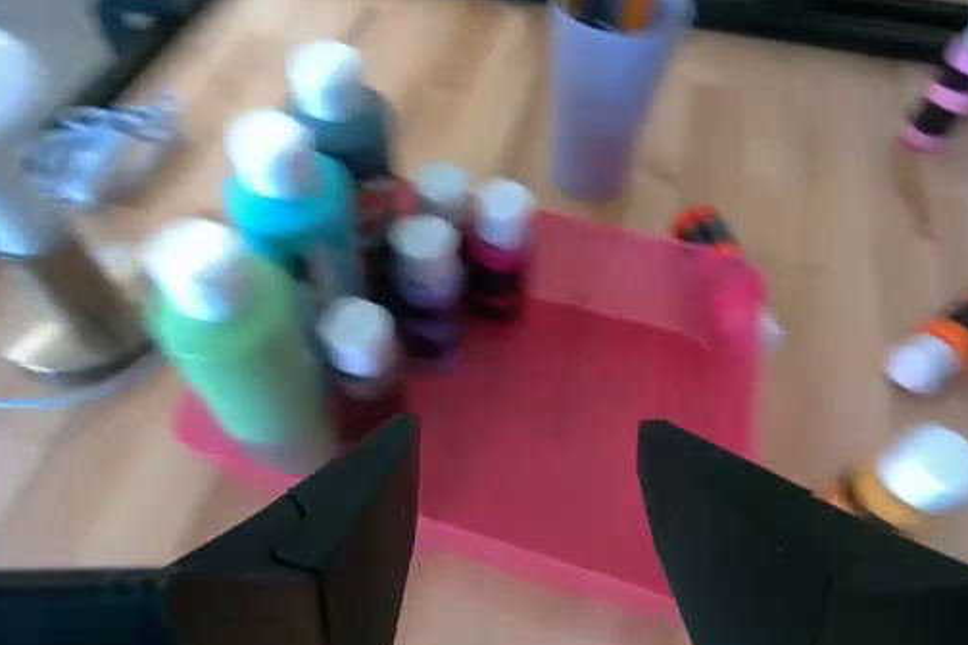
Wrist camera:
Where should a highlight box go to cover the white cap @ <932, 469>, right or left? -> Right.
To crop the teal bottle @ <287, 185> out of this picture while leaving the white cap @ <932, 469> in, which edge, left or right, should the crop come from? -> Left.
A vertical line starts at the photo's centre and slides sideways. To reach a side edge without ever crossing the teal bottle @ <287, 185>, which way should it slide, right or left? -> Right.
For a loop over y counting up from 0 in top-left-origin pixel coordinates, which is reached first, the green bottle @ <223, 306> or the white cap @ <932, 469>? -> The green bottle.
